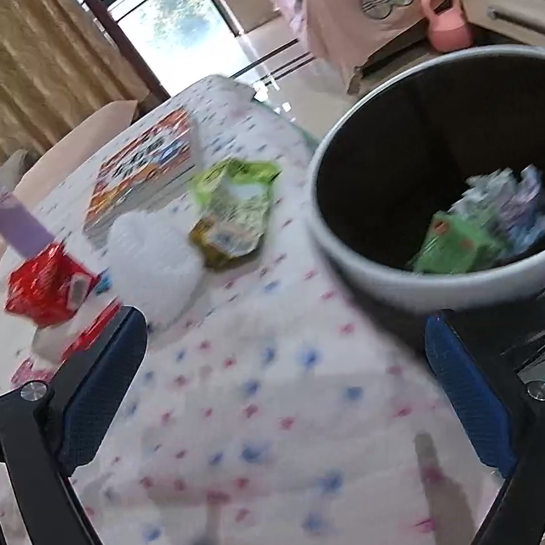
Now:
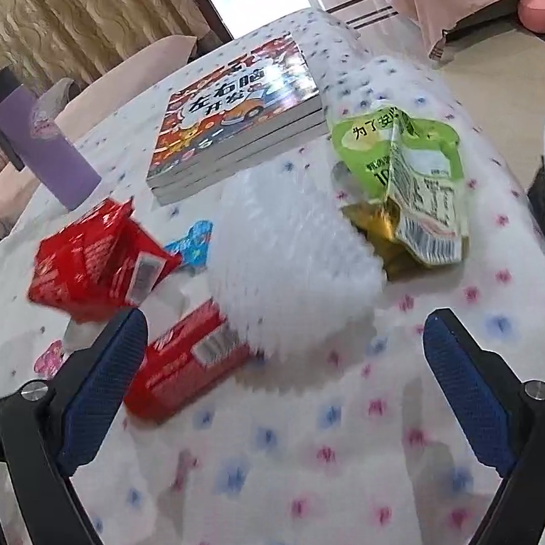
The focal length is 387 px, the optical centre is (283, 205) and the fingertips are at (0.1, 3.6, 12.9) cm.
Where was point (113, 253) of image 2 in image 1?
[56, 273]
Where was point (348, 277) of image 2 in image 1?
[178, 272]
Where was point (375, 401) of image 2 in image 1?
[203, 341]
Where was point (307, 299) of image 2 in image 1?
[161, 289]
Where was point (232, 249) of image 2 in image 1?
[116, 265]
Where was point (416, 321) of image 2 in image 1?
[233, 293]
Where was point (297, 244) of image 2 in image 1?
[150, 256]
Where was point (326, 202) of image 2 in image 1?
[172, 227]
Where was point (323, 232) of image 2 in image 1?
[165, 246]
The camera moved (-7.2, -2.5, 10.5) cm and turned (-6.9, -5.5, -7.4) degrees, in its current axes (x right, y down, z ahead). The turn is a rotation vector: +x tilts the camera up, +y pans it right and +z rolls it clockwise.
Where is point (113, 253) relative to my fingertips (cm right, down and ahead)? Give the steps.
Match in image 1: (56, 273)
Lens distortion: too large to triangulate
Depth ≈ 18.7 cm
Right of the camera ≈ -8.8 cm
Down from the camera ≈ 2.5 cm
From the fingertips = (right, down, depth) - fingertips = (-8.8, 2.5, 18.7) - (0.1, 3.6, 12.9) = (-8.9, -1.1, 5.8) cm
Between the fingers? no
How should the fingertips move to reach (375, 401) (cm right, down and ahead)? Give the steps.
Match in image 1: (203, 341)
Lens distortion: too large to triangulate
Depth ≈ 13.7 cm
Right of the camera ≈ 3.7 cm
Down from the camera ≈ 7.8 cm
From the fingertips = (right, down, depth) - fingertips = (3.7, 7.8, 13.7) - (0.1, 3.6, 12.9) = (3.6, 4.2, 0.8) cm
Between the fingers? no
